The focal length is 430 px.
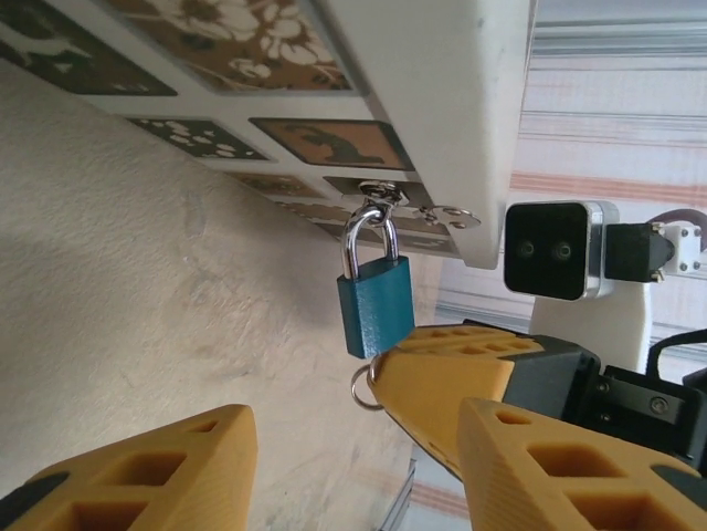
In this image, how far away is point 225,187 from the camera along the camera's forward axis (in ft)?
0.459

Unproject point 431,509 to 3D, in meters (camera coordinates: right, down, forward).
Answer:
(0.132, 0.394, 0.684)

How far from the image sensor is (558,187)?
26.91 inches

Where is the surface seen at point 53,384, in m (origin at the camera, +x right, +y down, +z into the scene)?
(-0.065, 0.027, 0.094)

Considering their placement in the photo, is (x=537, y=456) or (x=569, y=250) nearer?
(x=537, y=456)

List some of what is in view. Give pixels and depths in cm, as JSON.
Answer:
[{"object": "small blue padlock", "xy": [379, 305], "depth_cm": 12.4}, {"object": "white box", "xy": [420, 66], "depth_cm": 5.3}]

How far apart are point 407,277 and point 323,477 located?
0.198 metres

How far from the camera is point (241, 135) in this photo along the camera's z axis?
96mm

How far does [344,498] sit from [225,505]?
0.291m

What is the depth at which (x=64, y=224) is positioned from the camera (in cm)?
9.1

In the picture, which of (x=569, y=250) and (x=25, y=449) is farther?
(x=569, y=250)

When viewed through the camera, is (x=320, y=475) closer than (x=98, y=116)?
No

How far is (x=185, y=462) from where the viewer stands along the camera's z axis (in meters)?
0.067

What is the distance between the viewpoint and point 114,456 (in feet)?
0.227

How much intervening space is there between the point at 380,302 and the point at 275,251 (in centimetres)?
6.8

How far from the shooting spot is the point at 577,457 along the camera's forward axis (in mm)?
71

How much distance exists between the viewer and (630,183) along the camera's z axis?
654 millimetres

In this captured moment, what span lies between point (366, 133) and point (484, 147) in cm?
2.1
